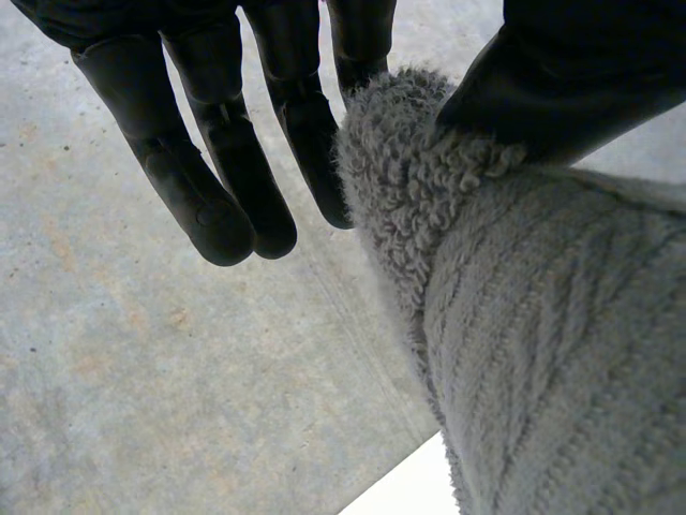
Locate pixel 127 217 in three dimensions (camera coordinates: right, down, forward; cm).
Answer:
(-35.5, -7.2, 68.6)

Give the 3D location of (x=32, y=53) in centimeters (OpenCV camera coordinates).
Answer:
(-51.0, -34.1, 68.4)

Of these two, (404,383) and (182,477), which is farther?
(404,383)

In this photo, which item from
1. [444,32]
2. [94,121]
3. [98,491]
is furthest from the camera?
[444,32]

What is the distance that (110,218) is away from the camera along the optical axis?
678mm

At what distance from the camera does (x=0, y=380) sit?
0.60 meters

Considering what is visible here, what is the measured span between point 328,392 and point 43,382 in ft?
1.41

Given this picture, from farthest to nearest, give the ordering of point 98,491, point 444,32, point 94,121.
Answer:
point 444,32
point 94,121
point 98,491

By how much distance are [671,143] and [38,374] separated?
4.968 feet

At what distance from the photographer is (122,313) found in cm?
65.7

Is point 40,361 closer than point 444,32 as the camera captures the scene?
Yes

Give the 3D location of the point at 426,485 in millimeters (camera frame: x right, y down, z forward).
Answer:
(121, 331, 616)

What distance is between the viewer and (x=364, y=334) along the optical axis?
2.505ft

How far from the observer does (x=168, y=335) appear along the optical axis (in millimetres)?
670

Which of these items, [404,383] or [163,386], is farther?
[404,383]

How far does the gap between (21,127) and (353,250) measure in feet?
1.90

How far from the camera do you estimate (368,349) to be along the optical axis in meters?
0.76

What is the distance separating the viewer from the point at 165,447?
63.6 cm

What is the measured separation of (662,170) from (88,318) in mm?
1357

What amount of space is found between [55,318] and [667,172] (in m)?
1.41

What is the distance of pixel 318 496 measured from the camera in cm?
68.4

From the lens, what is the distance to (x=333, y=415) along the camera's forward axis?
0.72 m

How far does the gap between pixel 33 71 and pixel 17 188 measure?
19.8cm
